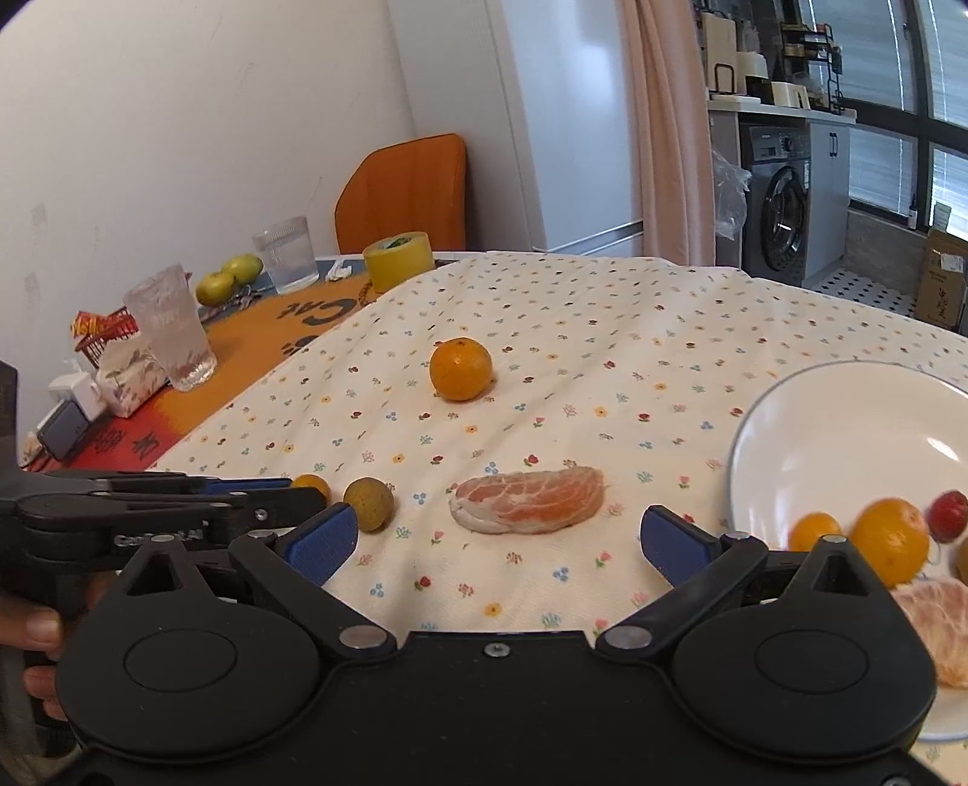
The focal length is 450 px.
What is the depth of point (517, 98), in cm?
77.0
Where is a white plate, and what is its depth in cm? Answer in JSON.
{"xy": [838, 438], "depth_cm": 18.3}
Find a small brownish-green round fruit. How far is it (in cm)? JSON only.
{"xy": [368, 495], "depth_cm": 21.3}
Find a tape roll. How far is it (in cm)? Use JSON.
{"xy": [398, 257], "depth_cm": 47.7}
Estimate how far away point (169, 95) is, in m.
0.733
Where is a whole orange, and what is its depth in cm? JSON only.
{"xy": [461, 369], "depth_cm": 28.2}
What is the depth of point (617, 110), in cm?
88.7
